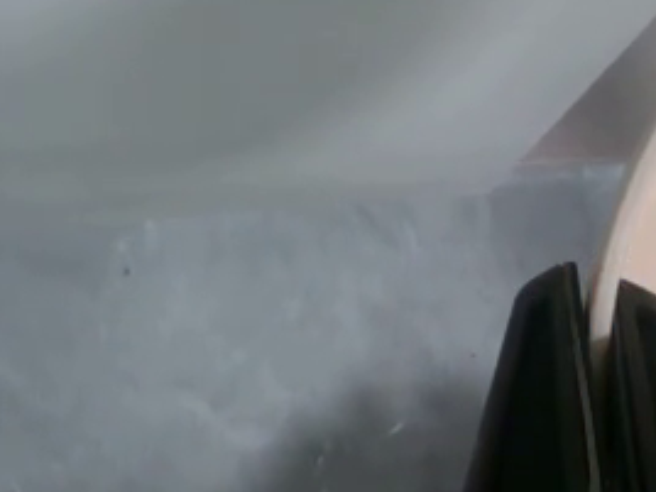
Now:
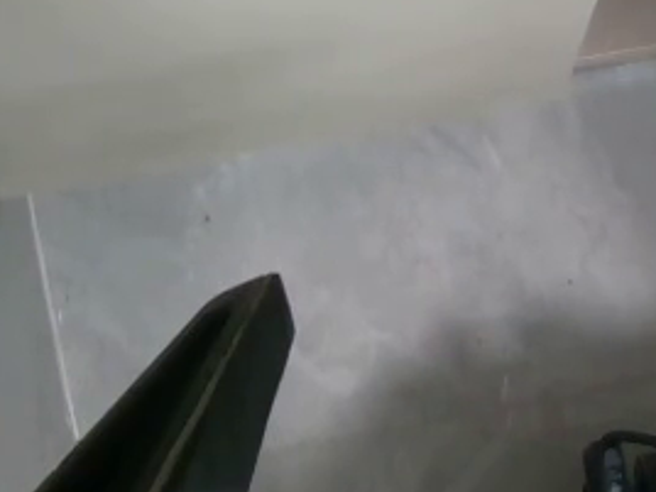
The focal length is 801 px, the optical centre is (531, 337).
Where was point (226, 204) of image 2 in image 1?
[148, 260]
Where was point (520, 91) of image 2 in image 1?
[460, 187]
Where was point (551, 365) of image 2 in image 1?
[453, 430]
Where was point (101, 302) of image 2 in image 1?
[4, 348]
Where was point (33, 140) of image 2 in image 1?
[23, 192]
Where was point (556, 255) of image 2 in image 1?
[462, 330]
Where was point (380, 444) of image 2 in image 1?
out of view
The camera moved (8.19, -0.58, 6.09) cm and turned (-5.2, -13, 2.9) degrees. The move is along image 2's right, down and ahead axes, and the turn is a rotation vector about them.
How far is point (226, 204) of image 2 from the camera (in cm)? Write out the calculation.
Match in image 1: (148, 260)
Lens distortion: small
With the camera's turn undone = (148, 260) rotated by (5.2, 13, -2.9) degrees = (345, 208)
Parallax in x = 345 − 226 = 119 px
Pixels from centre = 345 − 531 = -186 px
Depth = (focal length × move right − pixels from centre × move ahead) ÷ parallax = (801 × 8.19 − (-186) × 6.09) ÷ 119 = (6560.19 − (-1132.74)) ÷ 119 = 7692.93 ÷ 119 = 64.6 cm
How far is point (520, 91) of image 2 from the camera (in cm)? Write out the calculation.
Match in image 1: (460, 187)
Lens distortion: small
With the camera's turn undone = (460, 187) rotated by (5.2, 13, -2.9) degrees = (633, 108)
Parallax in x = 633 − 520 = 113 px
Pixels from centre = 633 − 531 = 102 px
Depth = (focal length × move right − pixels from centre × move ahead) ÷ parallax = (801 × 8.19 − 102 × 6.09) ÷ 113 = (6560.19 − 621.18) ÷ 113 = 5939.01 ÷ 113 = 52.6 cm
